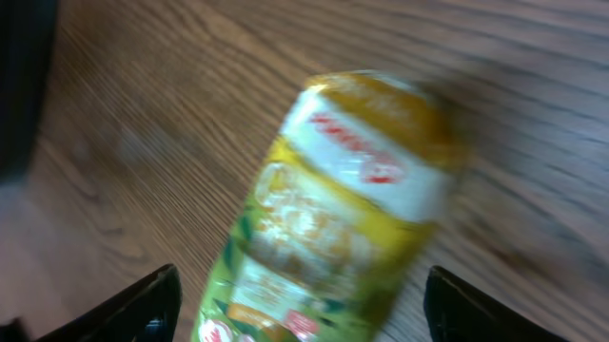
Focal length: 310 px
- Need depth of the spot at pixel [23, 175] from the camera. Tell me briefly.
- 298 millimeters, roughly.
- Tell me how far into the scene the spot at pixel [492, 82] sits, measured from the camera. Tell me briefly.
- The depth is 107 millimeters.
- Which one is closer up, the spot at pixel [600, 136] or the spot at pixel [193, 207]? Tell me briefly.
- The spot at pixel [600, 136] sits closer.
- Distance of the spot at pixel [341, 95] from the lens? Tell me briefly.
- Around 93 millimeters.
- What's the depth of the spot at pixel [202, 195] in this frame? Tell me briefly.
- Roughly 180 millimeters from the viewpoint.
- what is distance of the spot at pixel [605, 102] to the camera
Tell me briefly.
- About 94 millimeters.
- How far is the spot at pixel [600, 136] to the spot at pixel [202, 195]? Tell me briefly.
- About 174 millimeters, straight-line.
